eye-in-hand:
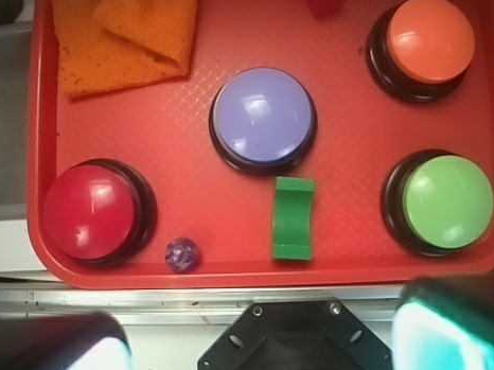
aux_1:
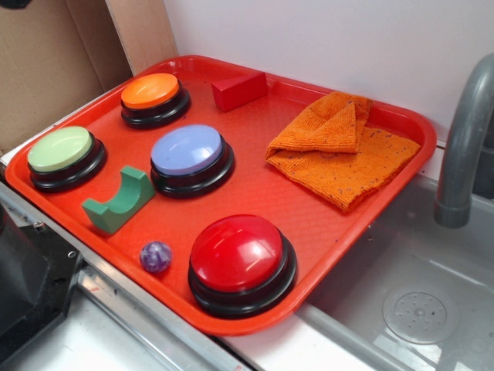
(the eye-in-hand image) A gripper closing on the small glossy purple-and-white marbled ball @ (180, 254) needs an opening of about 2.5 cm.
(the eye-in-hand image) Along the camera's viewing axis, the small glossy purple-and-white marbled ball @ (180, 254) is 26.0 cm out.
